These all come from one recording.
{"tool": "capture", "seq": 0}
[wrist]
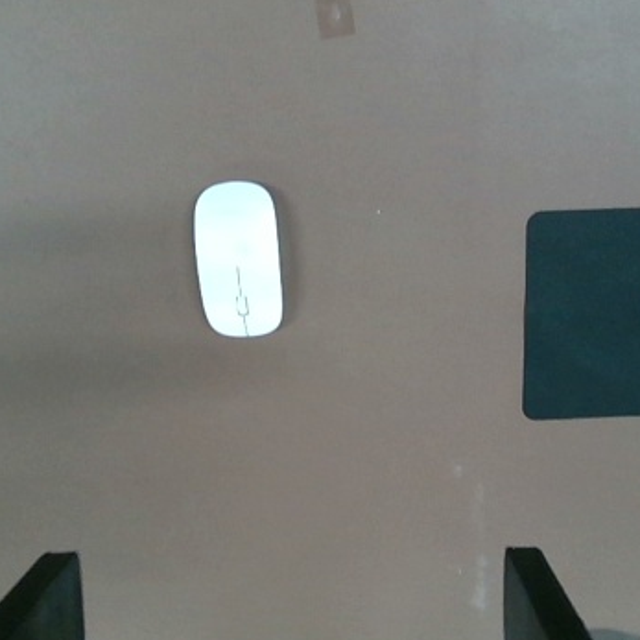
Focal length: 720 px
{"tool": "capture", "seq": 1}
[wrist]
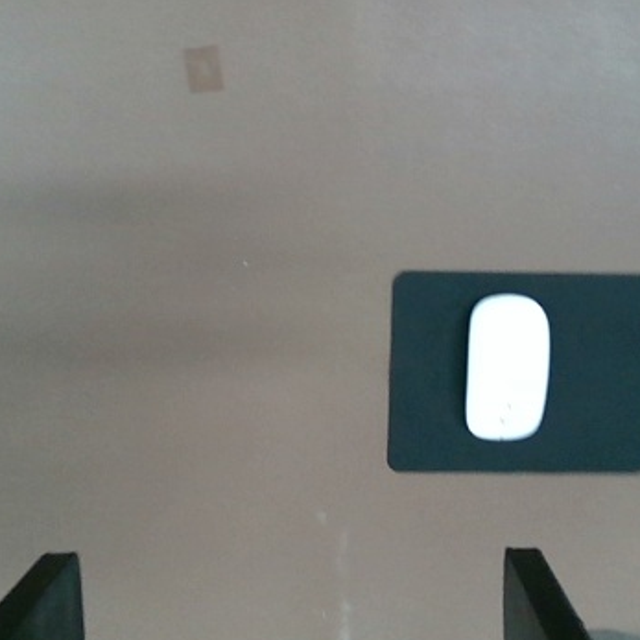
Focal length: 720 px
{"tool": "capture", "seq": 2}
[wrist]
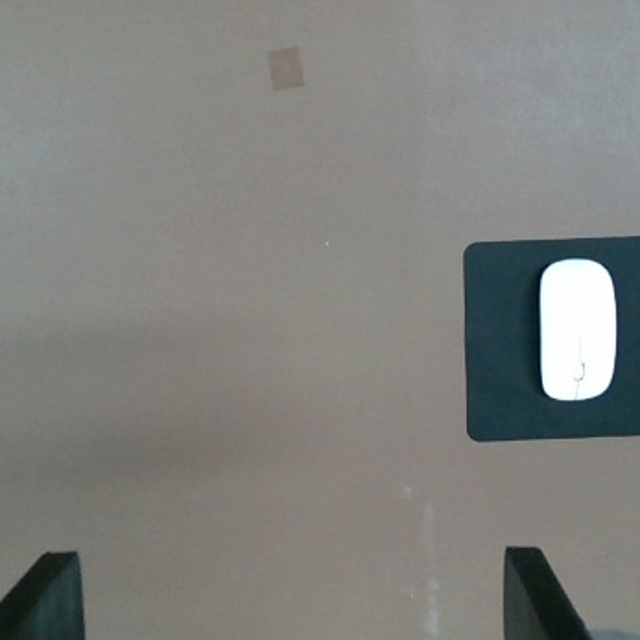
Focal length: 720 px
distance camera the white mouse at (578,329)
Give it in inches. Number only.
22.0
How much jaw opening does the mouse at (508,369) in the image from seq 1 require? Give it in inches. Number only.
2.5
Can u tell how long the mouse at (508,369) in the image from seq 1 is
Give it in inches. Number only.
4.5
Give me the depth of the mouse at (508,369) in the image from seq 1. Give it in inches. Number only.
21.0
